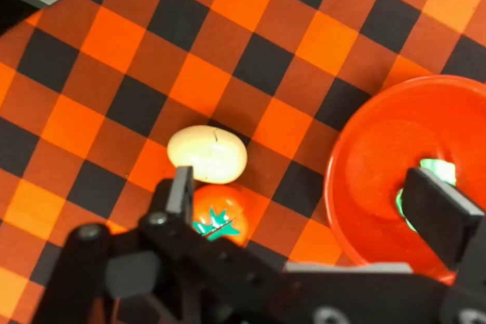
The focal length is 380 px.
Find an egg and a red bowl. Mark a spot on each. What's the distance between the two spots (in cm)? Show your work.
Egg: pixel (204, 147), depth ≈ 29.1 cm
Red bowl: pixel (438, 117), depth ≈ 31.3 cm
Difference across the image ≈ 19.2 cm
Depth difference = 31.3 - 29.1 = 2.2 cm
Total distance = sqrt(difference across the image^2 + depth difference^2) = sqrt(19.2^2 + 2.2^2) = 19.3 cm
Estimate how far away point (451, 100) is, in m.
0.29
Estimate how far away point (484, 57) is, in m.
0.33
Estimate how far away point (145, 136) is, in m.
0.33
